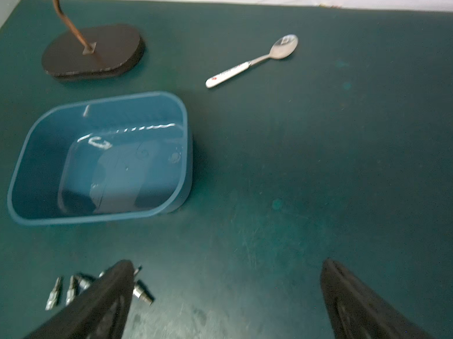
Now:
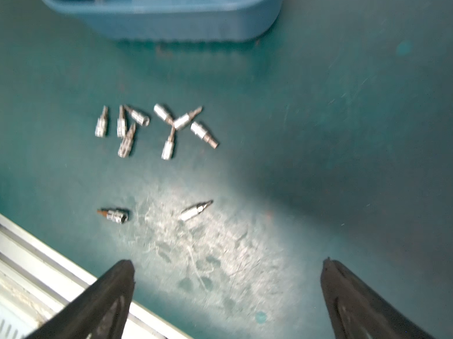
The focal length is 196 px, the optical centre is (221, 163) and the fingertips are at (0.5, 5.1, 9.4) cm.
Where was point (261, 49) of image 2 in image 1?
[184, 212]
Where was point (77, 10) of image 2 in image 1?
[46, 223]
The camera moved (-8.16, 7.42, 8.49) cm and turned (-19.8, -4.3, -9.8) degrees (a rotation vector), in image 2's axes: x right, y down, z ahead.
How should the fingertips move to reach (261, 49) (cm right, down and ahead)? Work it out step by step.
Match in image 1: (184, 212)
Lens distortion: small, but non-square pixels can throw off triangulation
Estimated depth ≈ 21.7 cm
Right of the camera ≈ 4.4 cm
Down from the camera ≈ -11.7 cm
Offset = (right, down, depth) − fingertips = (4.4, -11.7, 21.7) − (0.5, 5.1, 9.4) = (3.9, -16.8, 12.3) cm
If I closed now, would that point be between the fingertips? no
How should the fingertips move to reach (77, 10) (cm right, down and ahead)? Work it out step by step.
Match in image 1: (46, 223)
Lens distortion: small, but non-square pixels can throw off triangulation
Estimated depth ≈ 17.6 cm
Right of the camera ≈ -12.9 cm
Down from the camera ≈ -12.9 cm
Offset = (right, down, depth) − fingertips = (-12.9, -12.9, 17.6) − (0.5, 5.1, 9.4) = (-13.4, -18.0, 8.2) cm
If I closed now, would that point be between the fingertips? no
